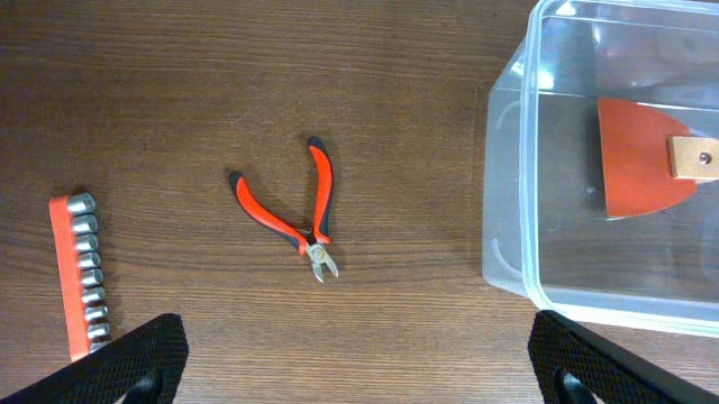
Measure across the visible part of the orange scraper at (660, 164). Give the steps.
Real size ≈ 8.3 cm
Edge pixels: (657, 109), (664, 208)
Size in the image = √((664 - 657)² + (208 - 109)²) = 99 px
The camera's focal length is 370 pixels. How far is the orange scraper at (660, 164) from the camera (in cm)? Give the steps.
Depth = focal length × real size / size in the image = 370 × 8.3 / 99 = 31.0 cm
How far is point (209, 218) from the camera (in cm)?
28.2
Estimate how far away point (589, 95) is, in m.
0.305
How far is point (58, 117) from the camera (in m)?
0.293
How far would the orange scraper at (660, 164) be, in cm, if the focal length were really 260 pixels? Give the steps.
Depth = focal length × real size / size in the image = 260 × 8.3 / 99 = 21.8 cm
